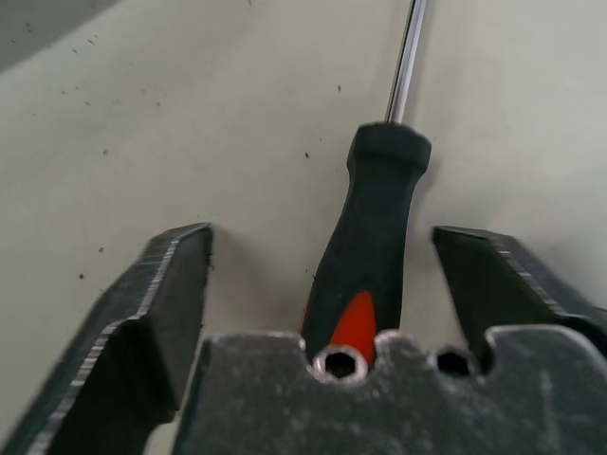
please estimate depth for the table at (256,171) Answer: I'd estimate 4.5 in.
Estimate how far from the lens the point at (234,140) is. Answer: About 4.6 in.
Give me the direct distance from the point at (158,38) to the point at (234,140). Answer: They're about 1.8 in apart.
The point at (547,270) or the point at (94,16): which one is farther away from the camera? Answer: the point at (94,16)
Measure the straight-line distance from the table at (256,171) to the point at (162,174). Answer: Just about 1.1 in.
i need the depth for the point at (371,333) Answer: The point at (371,333) sits about 3.3 in away.
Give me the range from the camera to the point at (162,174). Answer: It's 4.5 in away.
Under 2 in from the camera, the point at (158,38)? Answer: No.
